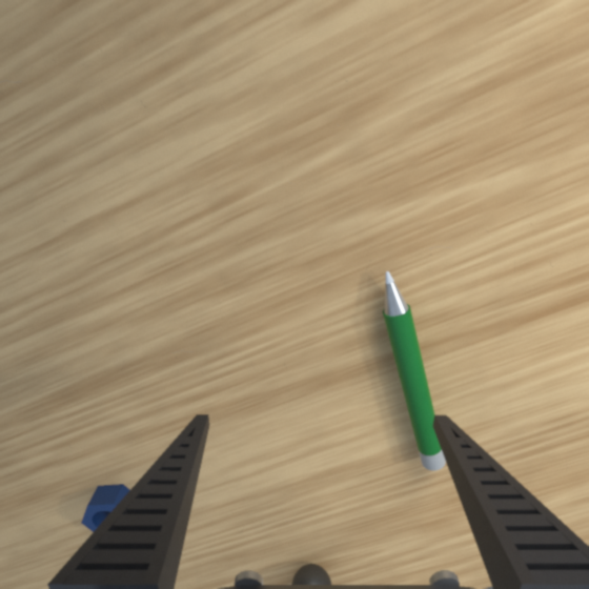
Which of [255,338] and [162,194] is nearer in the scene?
[162,194]

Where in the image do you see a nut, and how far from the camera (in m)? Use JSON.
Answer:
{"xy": [103, 502], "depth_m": 0.288}

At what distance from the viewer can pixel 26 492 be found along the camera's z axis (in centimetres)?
30.6

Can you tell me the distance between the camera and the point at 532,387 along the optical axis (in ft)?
0.869

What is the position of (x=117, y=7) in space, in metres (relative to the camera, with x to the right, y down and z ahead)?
(-0.078, -0.126, 0.186)

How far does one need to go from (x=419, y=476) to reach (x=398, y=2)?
28.1 centimetres

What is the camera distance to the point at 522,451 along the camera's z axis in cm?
28.6

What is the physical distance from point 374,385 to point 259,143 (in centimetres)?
15.8

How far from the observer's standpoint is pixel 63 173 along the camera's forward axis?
0.215 metres

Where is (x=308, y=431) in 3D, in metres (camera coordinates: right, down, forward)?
(0.009, 0.091, 0.281)

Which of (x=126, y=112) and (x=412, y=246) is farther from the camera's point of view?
(x=412, y=246)

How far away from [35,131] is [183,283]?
10.2cm

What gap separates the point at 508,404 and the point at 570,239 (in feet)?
0.359

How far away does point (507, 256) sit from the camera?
0.230 metres

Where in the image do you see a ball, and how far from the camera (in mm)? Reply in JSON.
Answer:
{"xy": [311, 575], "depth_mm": 315}

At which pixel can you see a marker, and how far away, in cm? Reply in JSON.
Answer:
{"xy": [411, 374], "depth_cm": 24.4}

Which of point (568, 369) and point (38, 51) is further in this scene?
point (568, 369)

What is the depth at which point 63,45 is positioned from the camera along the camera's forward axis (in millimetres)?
192

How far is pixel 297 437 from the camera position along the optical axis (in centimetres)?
28.3

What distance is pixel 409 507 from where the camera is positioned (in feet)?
1.012
